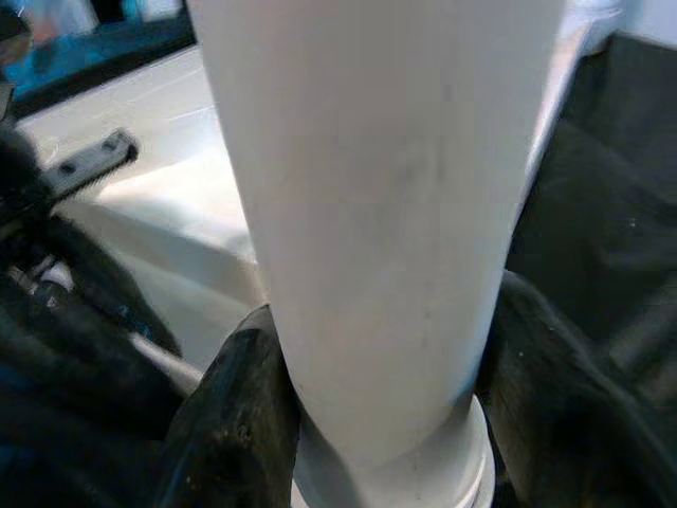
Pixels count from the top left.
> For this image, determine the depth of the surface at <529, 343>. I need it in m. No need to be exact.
0.06 metres.
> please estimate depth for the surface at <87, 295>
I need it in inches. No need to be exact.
5 inches.
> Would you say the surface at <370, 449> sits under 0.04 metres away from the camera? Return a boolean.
False
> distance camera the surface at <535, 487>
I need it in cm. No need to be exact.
6 centimetres.
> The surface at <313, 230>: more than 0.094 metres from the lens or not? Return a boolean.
False
